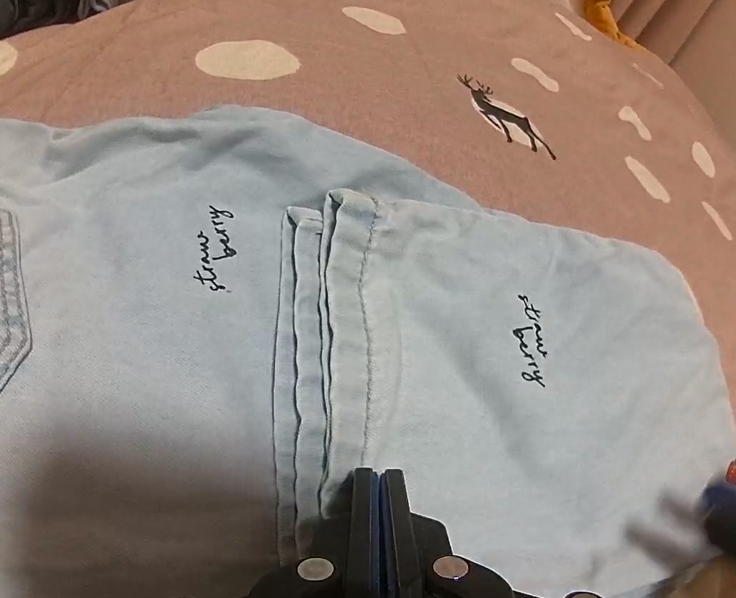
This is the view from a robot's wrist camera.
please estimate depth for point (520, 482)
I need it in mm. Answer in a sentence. The distance between the lens and point (520, 482) is 130mm.
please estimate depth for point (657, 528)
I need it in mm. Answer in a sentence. The distance between the lens and point (657, 528) is 132mm.
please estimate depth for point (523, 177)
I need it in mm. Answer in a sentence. The distance between the lens and point (523, 177) is 262mm.
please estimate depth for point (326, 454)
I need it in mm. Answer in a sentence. The distance between the lens and point (326, 454) is 116mm.
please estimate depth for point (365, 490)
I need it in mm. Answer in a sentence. The distance between the lens and point (365, 490) is 101mm.
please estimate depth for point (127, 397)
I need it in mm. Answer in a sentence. The distance between the lens and point (127, 397) is 103mm.
